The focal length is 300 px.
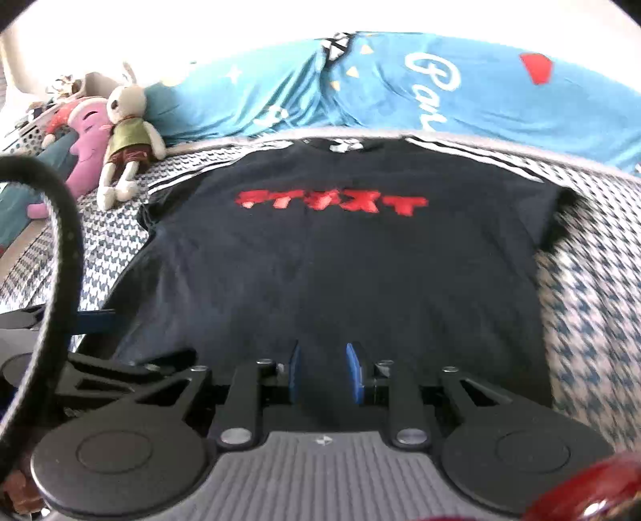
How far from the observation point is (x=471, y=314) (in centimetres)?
19.7

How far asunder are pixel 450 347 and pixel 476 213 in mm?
149

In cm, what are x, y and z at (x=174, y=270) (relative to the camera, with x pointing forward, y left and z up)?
(28.1, 15.2, 0.8)

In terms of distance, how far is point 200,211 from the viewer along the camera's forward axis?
342 millimetres

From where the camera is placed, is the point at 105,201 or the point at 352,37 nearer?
the point at 352,37

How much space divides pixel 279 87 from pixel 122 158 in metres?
0.344

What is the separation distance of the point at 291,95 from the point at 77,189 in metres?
0.536

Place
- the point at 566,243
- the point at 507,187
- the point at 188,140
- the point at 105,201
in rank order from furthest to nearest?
the point at 188,140 > the point at 105,201 > the point at 507,187 > the point at 566,243

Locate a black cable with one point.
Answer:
(68, 241)

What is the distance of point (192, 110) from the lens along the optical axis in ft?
1.692

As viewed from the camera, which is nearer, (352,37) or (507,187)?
(507,187)

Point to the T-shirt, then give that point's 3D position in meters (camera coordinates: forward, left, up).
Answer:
[341,273], at (0.243, -0.015, 0.004)

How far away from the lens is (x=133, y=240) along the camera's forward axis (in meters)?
0.356

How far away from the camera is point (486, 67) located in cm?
31.5

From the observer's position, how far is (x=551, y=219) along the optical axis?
22.0 centimetres

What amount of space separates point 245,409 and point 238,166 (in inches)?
15.29

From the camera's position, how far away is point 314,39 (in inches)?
15.55

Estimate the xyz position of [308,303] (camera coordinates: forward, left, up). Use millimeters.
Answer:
(228, 11, -20)

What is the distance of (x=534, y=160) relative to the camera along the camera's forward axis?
12.77 inches
